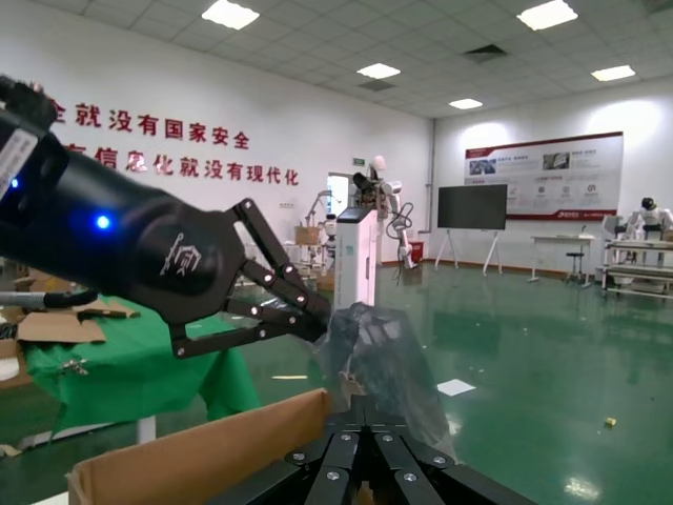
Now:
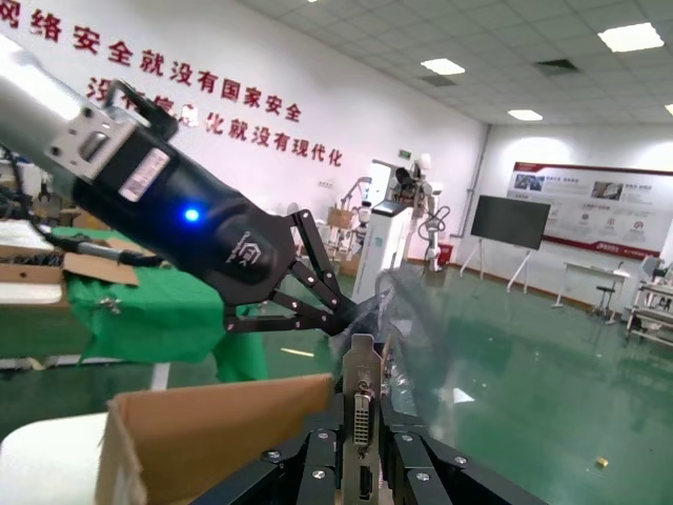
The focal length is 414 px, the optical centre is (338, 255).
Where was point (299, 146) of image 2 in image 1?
[253, 173]
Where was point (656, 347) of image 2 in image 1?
[633, 300]
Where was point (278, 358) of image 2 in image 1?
[270, 386]
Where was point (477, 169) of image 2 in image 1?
[432, 164]
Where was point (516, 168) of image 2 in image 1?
[468, 156]
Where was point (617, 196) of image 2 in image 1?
[566, 164]
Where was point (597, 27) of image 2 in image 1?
[514, 10]
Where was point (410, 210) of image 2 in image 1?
[374, 213]
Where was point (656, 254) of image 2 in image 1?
[613, 212]
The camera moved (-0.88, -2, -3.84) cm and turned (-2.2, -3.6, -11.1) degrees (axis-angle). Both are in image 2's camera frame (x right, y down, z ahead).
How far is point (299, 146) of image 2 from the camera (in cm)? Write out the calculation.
In image 1: (253, 173)
Lens distortion: small
Corrected for the turn = (253, 173) rotated by (2.2, 3.6, 11.1) degrees = (298, 145)
Shift in x = 298 - 299 = -1 px, too small to triangulate
Depth ≈ 626.8 cm
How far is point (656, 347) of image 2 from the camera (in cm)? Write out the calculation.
In image 1: (633, 300)
Lens distortion: small
Corrected for the turn = (633, 300) rotated by (2.2, 3.6, 11.1) degrees = (658, 347)
Shift in x = 658 - 656 = 2 px, too small to triangulate
Depth ≈ 509.6 cm
